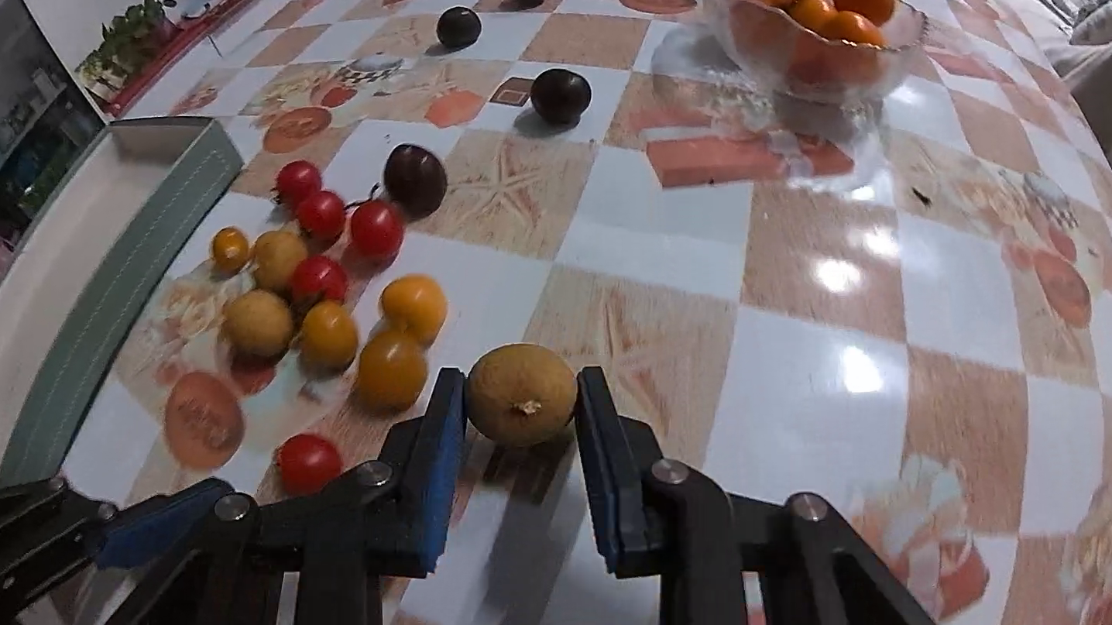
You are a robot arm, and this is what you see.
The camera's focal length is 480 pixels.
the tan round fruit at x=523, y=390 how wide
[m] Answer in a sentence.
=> The width across the tan round fruit at x=523, y=390 works out to 0.026 m.
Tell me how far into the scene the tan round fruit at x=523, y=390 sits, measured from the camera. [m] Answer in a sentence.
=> The camera depth at the tan round fruit at x=523, y=390 is 0.105 m.
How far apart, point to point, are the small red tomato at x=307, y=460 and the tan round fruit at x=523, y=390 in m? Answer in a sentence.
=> The tan round fruit at x=523, y=390 lies at a distance from the small red tomato at x=307, y=460 of about 0.072 m.
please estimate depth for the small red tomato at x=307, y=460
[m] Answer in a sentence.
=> From the lens, the small red tomato at x=307, y=460 is about 0.123 m away.
